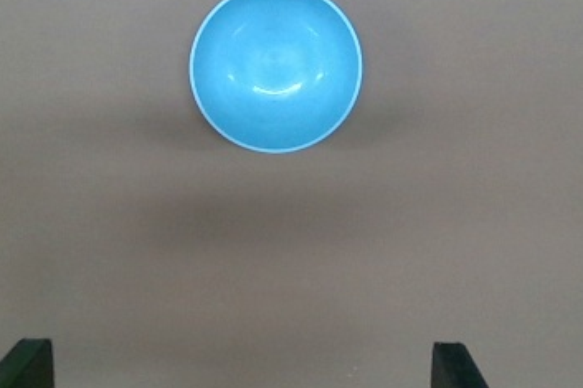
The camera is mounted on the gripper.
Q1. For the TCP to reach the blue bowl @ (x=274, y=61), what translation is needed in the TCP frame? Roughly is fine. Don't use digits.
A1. Right by zero centimetres / up by seven centimetres / forward by thirty-eight centimetres

